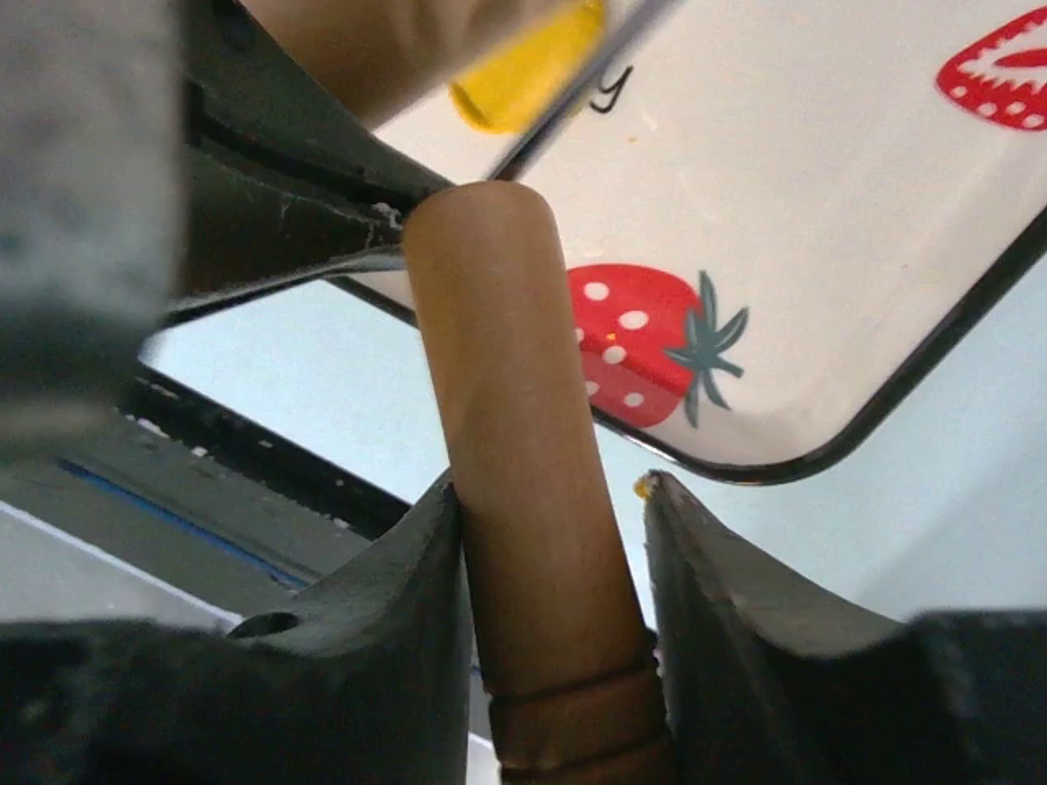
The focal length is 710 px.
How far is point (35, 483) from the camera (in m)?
0.381
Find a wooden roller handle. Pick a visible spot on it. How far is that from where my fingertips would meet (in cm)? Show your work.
Where the fingertips would meet: at (582, 477), depth: about 14.9 cm
Wooden roller handle: at (571, 686), depth: about 10.3 cm
Forward = object depth - fingertip depth = 10.3 - 14.9 = -4.6 cm
Right of the fingertips: about -0.1 cm
Down from the fingertips: about 2.5 cm
Total distance = sqrt(forward^2 + right^2 + down^2) = sqrt((-4.6)^2 + (-0.1)^2 + 2.5^2) = 5.2 cm
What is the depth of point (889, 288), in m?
0.221
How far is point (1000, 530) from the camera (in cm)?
26.6
